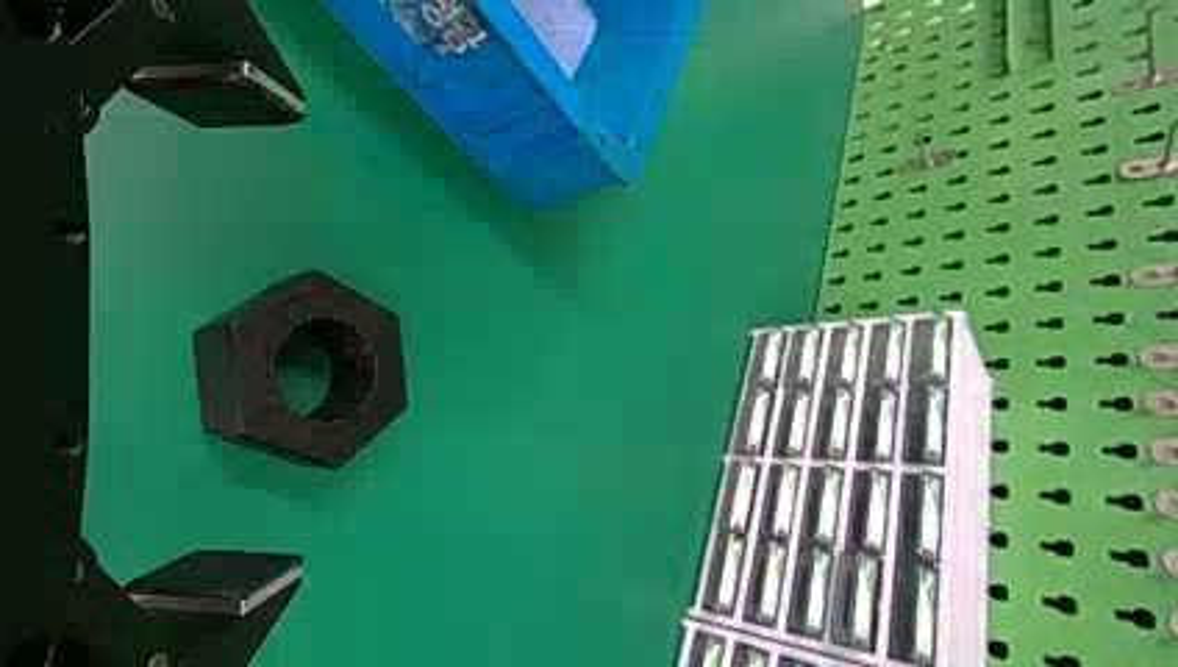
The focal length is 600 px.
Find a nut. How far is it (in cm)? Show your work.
Pixel: (251, 373)
Opposite edges: (300, 273), (300, 462)
Size in the image = 462 - 273 = 189 px
True size: about 9.0 cm
Depth = focal length * true size / size in the image = 600 * 9.0 / 189 = 28.6 cm
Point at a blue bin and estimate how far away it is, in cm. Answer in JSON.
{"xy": [534, 137], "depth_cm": 38.8}
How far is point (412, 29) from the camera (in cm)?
34.9
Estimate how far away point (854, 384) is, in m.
0.593
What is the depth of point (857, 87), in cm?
106.4
